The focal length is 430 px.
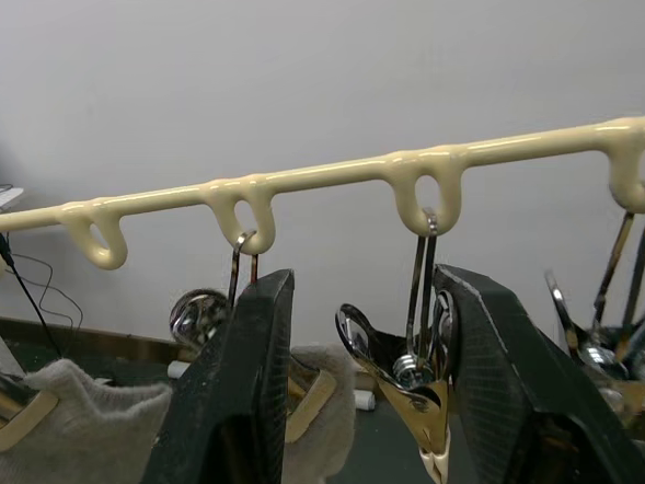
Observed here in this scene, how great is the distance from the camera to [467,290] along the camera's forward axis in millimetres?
84

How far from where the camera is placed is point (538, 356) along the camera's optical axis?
0.065 meters

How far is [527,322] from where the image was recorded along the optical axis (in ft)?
0.236

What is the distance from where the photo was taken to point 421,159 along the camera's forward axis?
104 millimetres

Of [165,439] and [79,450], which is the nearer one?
[165,439]

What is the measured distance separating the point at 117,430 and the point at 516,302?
0.487 feet

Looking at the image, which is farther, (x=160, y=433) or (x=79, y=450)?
(x=79, y=450)

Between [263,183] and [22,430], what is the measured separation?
4.84 inches

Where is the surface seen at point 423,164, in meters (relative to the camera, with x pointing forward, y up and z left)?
(0.102, 0.019, -0.024)

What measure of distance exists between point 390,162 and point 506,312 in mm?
49

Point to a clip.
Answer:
[414,384]

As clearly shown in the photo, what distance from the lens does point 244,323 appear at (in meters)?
0.074

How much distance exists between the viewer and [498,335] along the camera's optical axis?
0.070m

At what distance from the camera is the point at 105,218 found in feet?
0.461

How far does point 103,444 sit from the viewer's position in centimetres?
15.7

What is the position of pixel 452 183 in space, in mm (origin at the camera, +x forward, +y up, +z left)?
(116, 16, -35)

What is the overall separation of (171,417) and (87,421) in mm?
118
